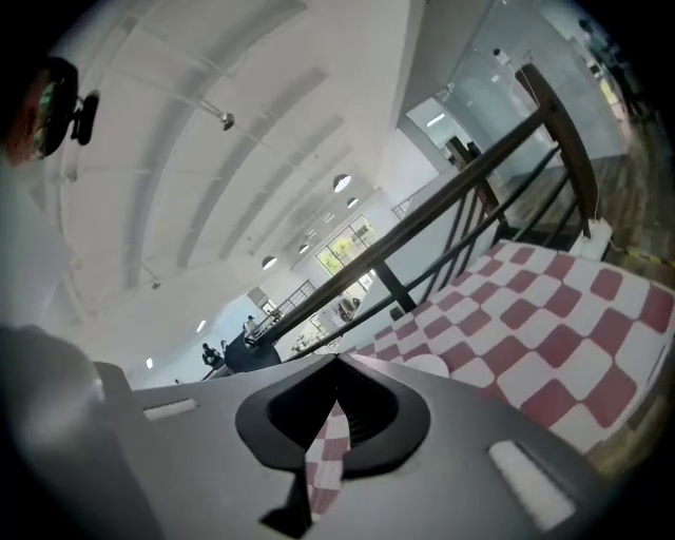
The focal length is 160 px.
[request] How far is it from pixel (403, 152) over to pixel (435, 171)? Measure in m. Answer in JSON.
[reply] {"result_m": 0.81}
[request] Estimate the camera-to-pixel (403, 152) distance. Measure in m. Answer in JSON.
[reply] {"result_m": 2.73}
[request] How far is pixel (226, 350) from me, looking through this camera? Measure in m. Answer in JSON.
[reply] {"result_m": 0.77}
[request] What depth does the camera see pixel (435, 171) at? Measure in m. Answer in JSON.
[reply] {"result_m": 2.45}
